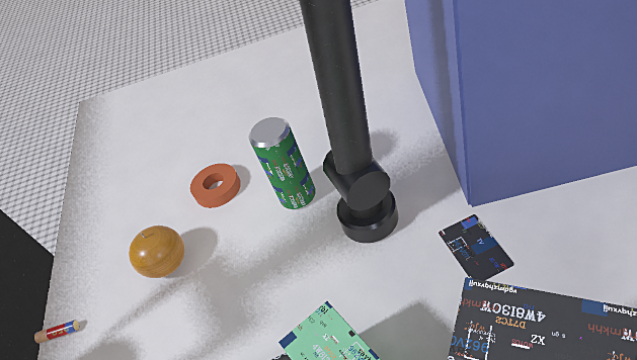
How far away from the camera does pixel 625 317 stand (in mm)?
320

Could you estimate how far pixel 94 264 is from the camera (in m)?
0.76

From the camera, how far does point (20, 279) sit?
120.3cm

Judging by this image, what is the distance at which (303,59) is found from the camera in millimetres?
966

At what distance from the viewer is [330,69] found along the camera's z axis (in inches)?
19.08

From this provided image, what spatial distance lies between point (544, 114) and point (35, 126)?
2503 millimetres

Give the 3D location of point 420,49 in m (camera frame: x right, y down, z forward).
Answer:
(0.146, -0.187, 0.723)

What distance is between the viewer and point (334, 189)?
0.74 meters

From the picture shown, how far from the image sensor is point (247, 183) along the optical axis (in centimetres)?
79.0

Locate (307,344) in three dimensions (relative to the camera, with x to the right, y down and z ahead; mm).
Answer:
(-10, 154, 496)

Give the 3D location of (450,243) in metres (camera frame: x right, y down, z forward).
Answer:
(0.162, 0.077, 0.631)

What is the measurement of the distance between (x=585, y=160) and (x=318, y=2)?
393 millimetres

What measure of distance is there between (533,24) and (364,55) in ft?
1.59

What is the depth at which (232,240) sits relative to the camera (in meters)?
0.73

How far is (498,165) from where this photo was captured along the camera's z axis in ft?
1.98
